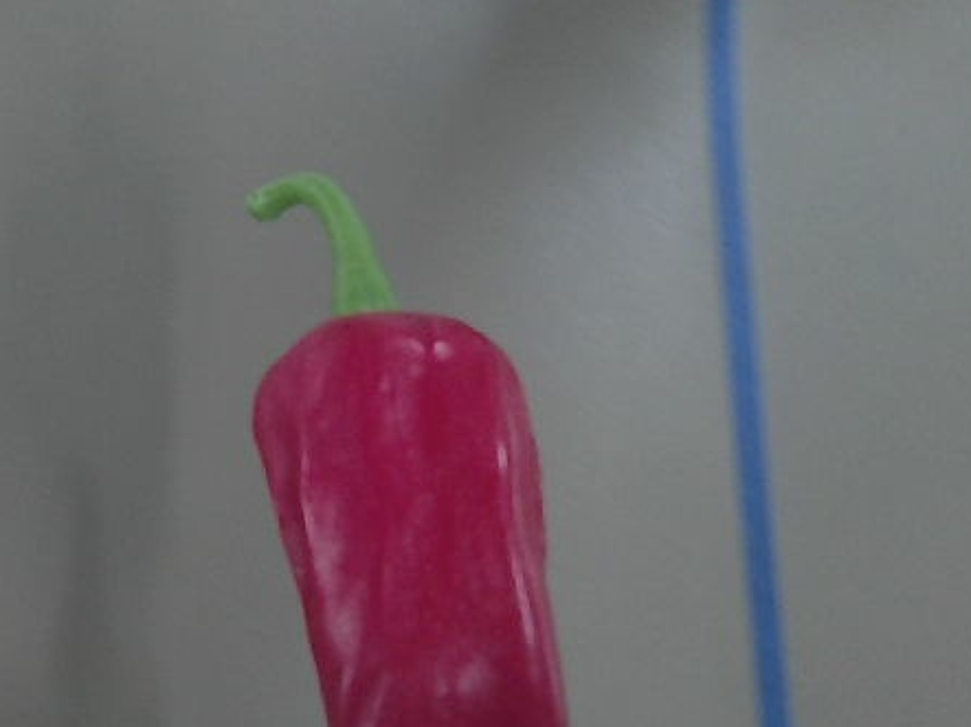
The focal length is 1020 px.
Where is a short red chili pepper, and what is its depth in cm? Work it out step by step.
Location: (394, 431)
Edges: (299, 590), (543, 542)
Size in pixels = sqrt((543 - 299)**2 + (590 - 542)**2) = 249 px
Physical size ~ 3.1 cm
Depth = focal length * physical size / size in pixels = 1020 * 3.1 / 249 = 12.7 cm
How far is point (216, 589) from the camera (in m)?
0.291
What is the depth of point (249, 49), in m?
0.318
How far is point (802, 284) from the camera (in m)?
0.327
